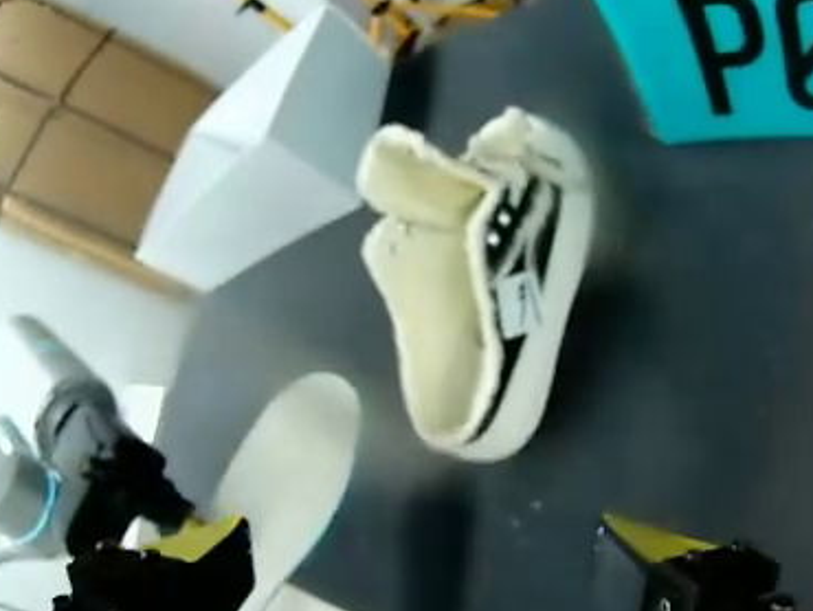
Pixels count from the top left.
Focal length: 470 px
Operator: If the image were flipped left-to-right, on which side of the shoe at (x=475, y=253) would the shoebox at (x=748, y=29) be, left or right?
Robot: left
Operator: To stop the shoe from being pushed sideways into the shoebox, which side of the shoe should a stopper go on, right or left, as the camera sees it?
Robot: right
